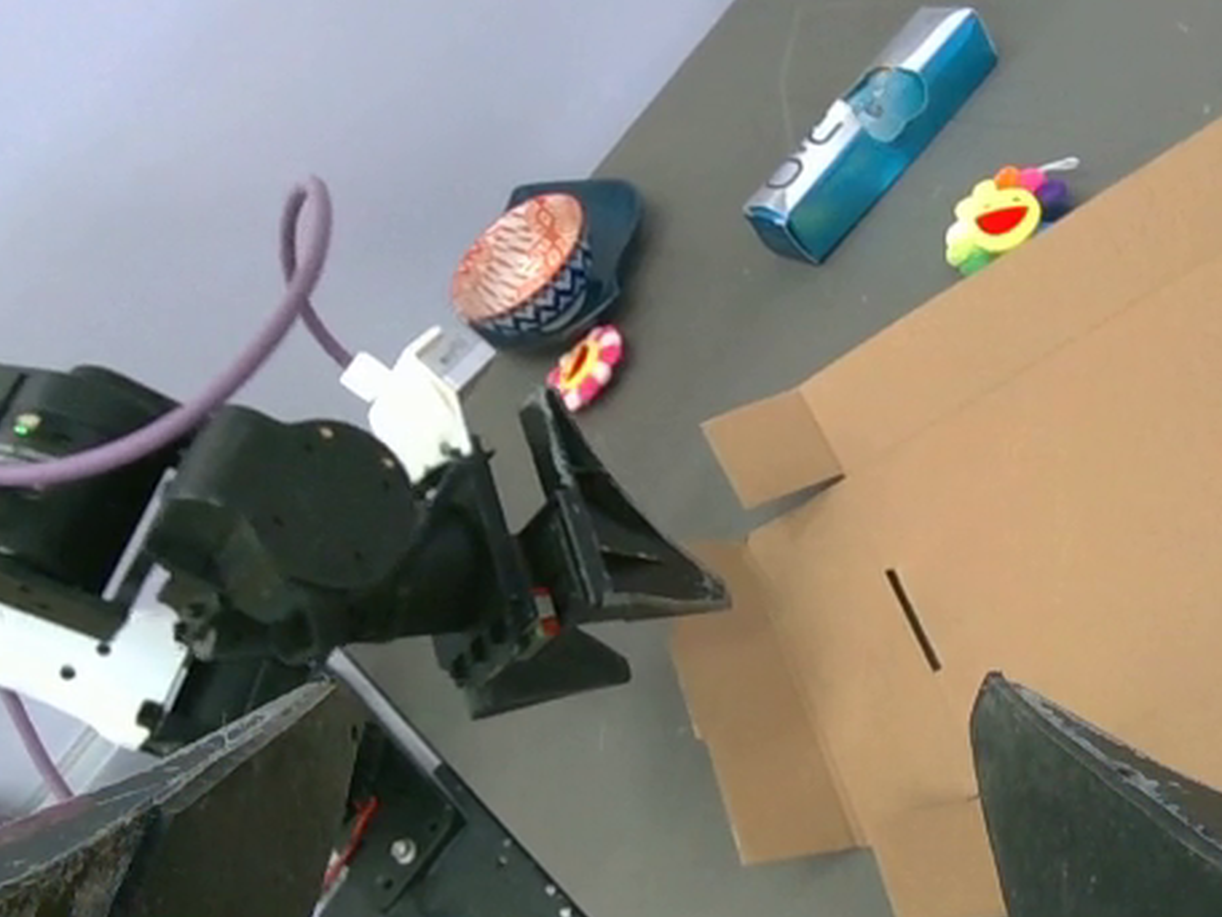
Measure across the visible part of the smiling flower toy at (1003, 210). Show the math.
Real size ≈ 6.9 cm
Opposite edges: (946, 244), (1058, 180)
Size in pixels = √((1058 − 946)² + (244 − 180)²) = 129 px
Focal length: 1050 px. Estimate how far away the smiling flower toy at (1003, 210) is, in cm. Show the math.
Depth = focal length × real size / size in pixels = 1050 × 6.9 / 129 = 56.2 cm
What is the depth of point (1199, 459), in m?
0.476
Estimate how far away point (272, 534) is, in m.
0.314
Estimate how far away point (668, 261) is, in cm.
76.3
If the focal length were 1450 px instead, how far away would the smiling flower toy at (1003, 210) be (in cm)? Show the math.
Depth = focal length × real size / size in pixels = 1450 × 6.9 / 129 = 77.6 cm
